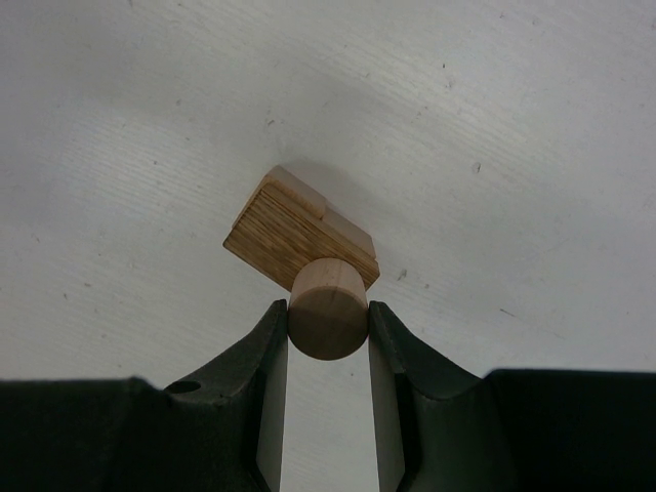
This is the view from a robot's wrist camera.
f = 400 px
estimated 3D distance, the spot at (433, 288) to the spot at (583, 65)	12.2 cm
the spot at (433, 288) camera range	21.2 cm
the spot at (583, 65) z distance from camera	17.5 cm
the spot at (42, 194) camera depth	19.9 cm
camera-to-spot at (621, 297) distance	21.2 cm
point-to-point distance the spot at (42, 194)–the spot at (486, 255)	22.5 cm
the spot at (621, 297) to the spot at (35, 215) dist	30.8 cm
